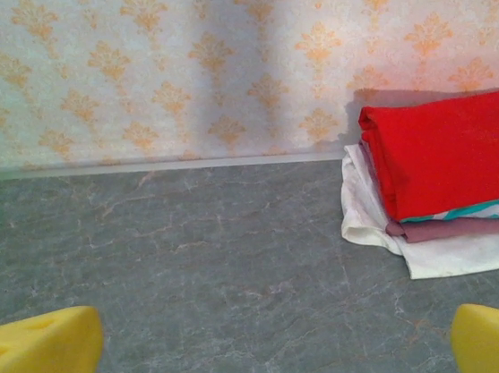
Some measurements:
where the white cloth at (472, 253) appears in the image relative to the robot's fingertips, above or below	above
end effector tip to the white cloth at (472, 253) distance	36.7 cm
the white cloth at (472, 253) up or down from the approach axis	down
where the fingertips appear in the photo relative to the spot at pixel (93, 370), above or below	above
